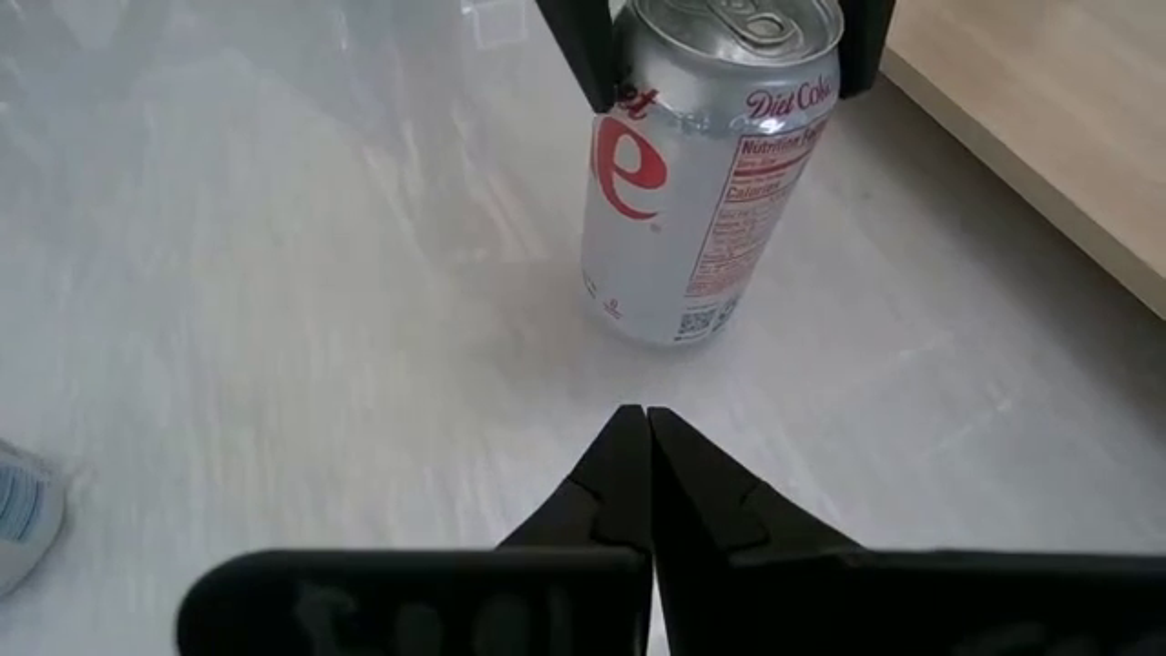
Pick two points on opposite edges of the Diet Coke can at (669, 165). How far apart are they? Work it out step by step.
Real span ≈ 5.7 cm
Edges: (591, 158), (798, 177)
Span in the image = √((798 − 591)² + (177 − 158)²) = 208 px
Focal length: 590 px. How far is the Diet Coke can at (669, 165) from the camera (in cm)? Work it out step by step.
Distance = focal length × real span / span in the image = 590 × 5.7 / 208 = 16.2 cm
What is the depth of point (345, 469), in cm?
20.6
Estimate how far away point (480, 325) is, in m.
0.241
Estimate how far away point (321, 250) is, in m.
0.255
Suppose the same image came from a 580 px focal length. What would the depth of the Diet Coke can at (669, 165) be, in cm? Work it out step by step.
Distance = focal length × real span / span in the image = 580 × 5.7 / 208 = 15.9 cm
